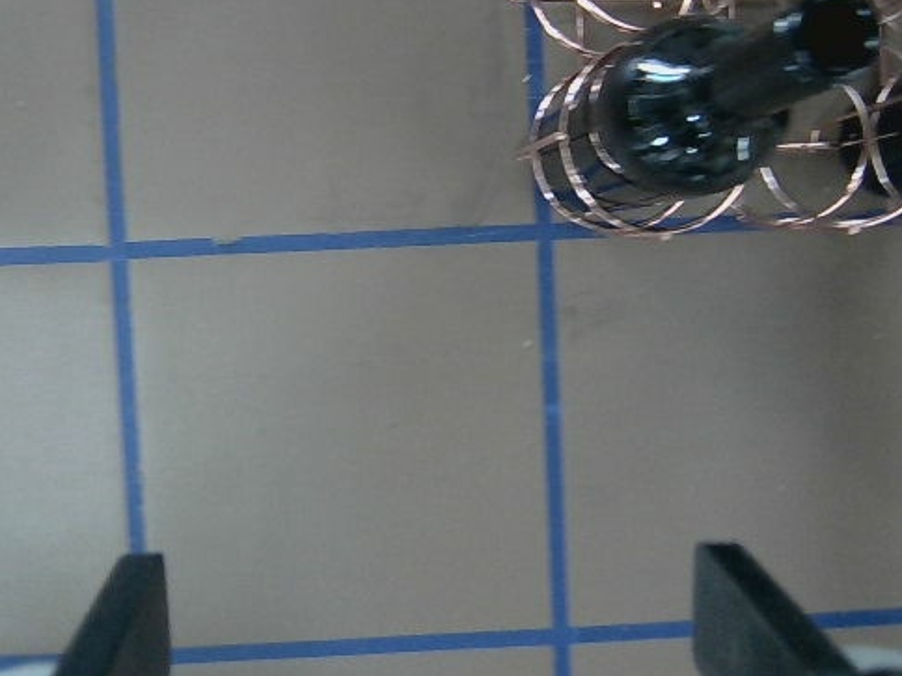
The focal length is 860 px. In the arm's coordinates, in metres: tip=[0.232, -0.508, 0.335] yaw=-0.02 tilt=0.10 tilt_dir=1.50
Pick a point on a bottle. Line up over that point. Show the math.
Bottle: pixel (684, 114)
Spot straight below the gripper: (380, 356)
Gap right in the picture ~ 0.109 m
Gap up in the picture ~ 0.108 m
Picture right, in the arm's axes = (cos(yaw), sin(yaw)) = (cos(-0.02), sin(-0.02)) = (1.000, -0.020)
Picture up, in the arm's axes = (-sin(yaw), cos(yaw)) = (0.020, 1.000)
Move = gap right * picture right + gap up * picture up = 0.109 * (1.000, -0.020) + 0.108 * (0.020, 1.000) = (0.111, 0.106) m
Target = tip + move = (0.232, -0.508) + (0.111, 0.106) = (0.343, -0.402) m
Length of the move = sqrt(0.111**2 + 0.106**2) = 0.153 m
Lined up already (within 0.02 m)? 0.153 >= 0.02, so no
